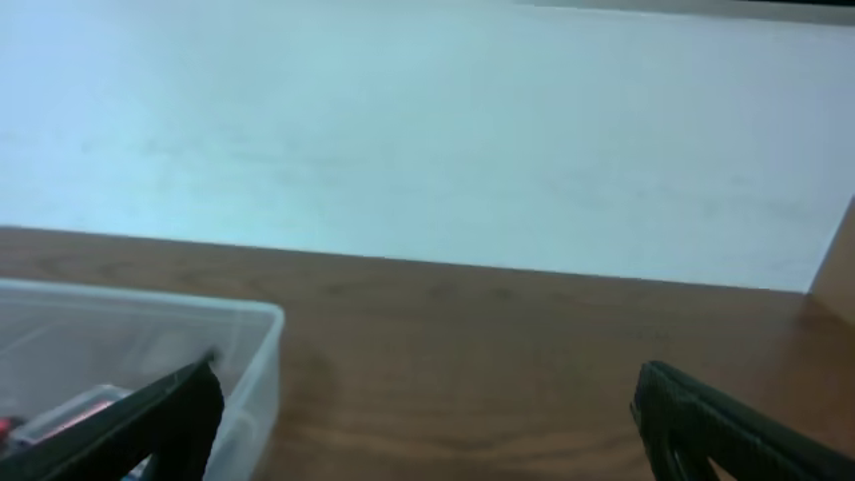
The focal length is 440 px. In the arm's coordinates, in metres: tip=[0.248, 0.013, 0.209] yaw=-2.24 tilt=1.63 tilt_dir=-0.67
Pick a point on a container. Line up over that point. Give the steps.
Container: at (87, 336)
Going straight down, the gripper lands: below the image
Offset right in the image ≈ -0.282 m
Offset up in the image ≈ 0.236 m
Image right, in the arm's axes = (cos(yaw), sin(yaw)) = (cos(-2.24), sin(-2.24)) = (-0.620, -0.784)
Image up, in the arm's axes = (-sin(yaw), cos(yaw)) = (0.784, -0.620)
Move = offset right · image right + offset up · image up = -0.282 · (-0.620, -0.784) + 0.236 · (0.784, -0.620) = (0.360, 0.075) m
Goal = tip + move = (0.248, 0.013) + (0.360, 0.075) = (0.608, 0.088) m
Length of the move = √(0.360² + 0.075²) = 0.368 m
Lined up before the move (within 0.02 m)? 0.368 ≥ 0.02, so no
